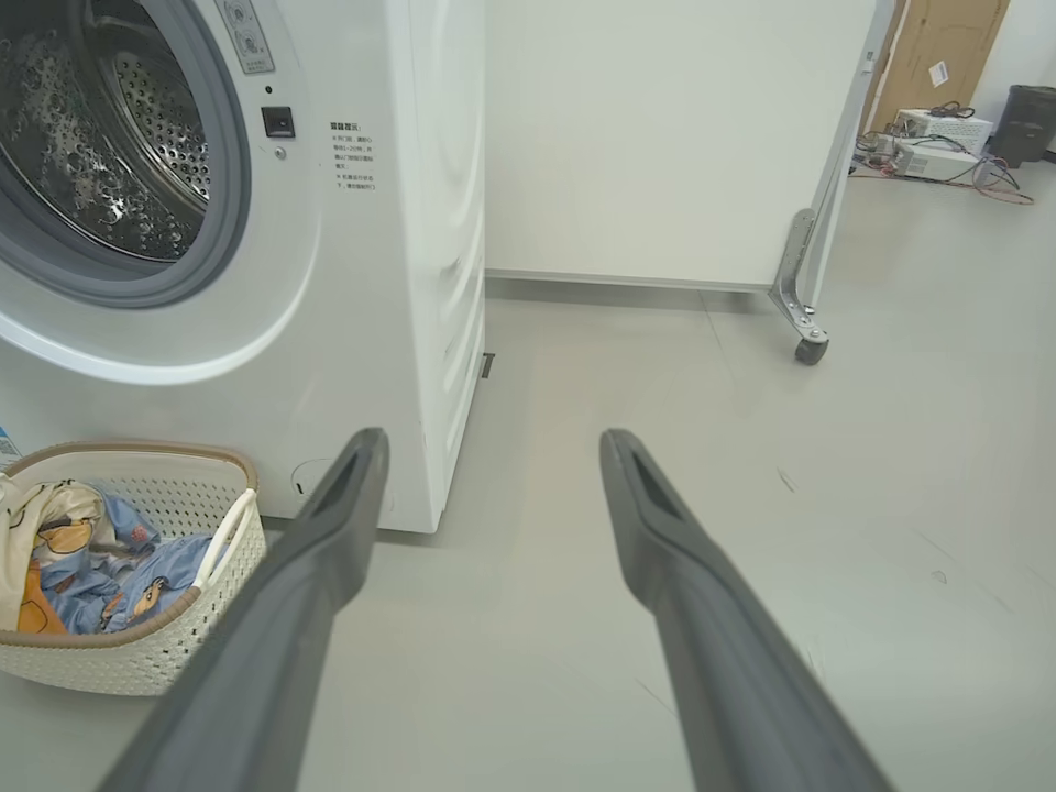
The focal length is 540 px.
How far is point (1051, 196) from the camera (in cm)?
173.3
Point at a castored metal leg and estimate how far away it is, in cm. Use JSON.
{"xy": [812, 344], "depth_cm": 91.1}
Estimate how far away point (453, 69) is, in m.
0.512
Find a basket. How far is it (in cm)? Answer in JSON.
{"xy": [187, 485], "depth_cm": 59.1}
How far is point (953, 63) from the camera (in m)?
2.055
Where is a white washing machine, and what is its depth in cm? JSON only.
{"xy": [284, 163], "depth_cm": 40.5}
